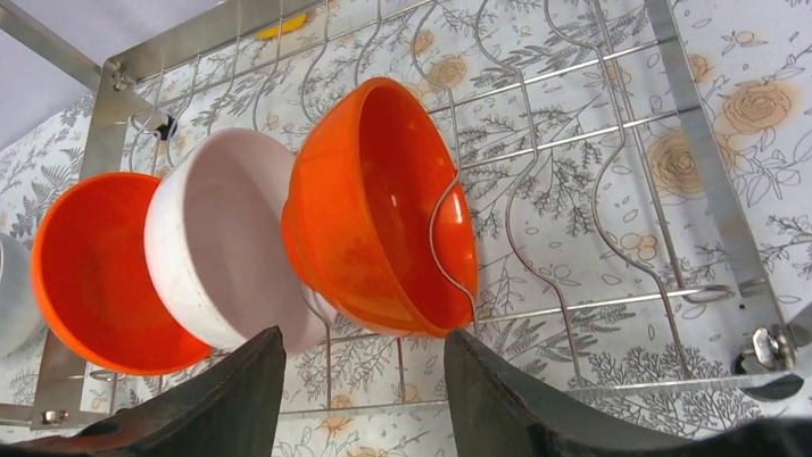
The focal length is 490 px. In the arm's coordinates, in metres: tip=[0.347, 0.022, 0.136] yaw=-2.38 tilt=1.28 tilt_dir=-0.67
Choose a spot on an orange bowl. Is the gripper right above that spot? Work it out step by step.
Orange bowl: at (379, 136)
Going straight down, the gripper lands at: (470, 396)
Error right in the image ≈ -0.013 m
Error up in the image ≈ 0.111 m
Image right, in the arm's axes = (cos(yaw), sin(yaw)) = (cos(-2.38), sin(-2.38)) = (-0.724, -0.690)
Image up, in the arm's axes = (-sin(yaw), cos(yaw)) = (0.690, -0.724)
Move = error right · image right + error up · image up = -0.013 · (-0.724, -0.690) + 0.111 · (0.690, -0.724) = (0.086, -0.071) m
Goal = tip + move = (0.347, 0.022) + (0.086, -0.071) = (0.433, -0.049) m
Length of the move = √(0.086² + (-0.071)²) = 0.112 m
Lined up (within 0.02 m)? 0.112 ≥ 0.02, so no
